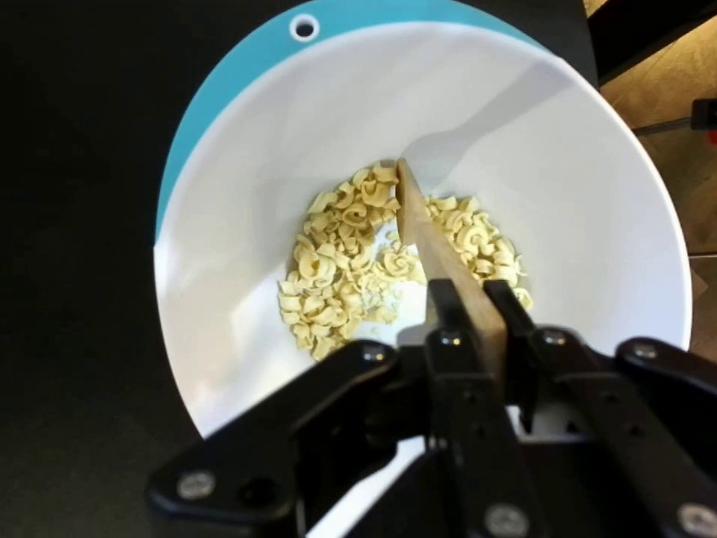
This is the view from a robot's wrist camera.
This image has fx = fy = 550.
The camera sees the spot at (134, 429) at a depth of 44.0 cm.
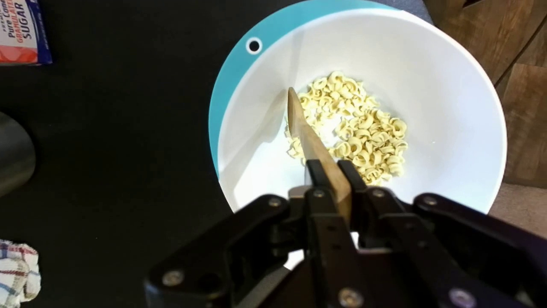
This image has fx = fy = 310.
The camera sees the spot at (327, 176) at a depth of 14.9 cm.
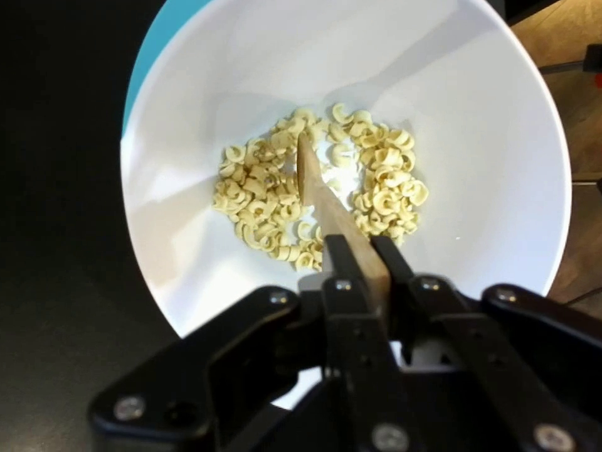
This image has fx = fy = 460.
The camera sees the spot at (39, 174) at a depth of 41.8 cm.
